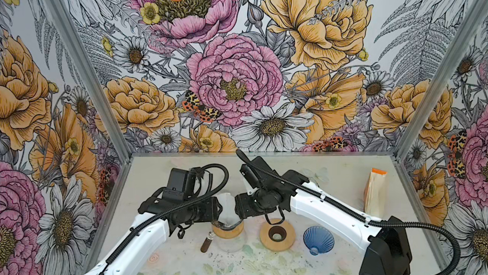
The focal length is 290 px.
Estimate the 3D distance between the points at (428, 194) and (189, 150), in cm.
98.6
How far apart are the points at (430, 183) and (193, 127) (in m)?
0.94
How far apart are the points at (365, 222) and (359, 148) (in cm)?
82.6
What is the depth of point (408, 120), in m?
1.15
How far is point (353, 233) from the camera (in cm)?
52.9
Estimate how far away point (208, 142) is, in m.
1.24
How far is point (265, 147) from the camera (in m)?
1.26
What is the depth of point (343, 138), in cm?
123.0
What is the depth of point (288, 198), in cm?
60.4
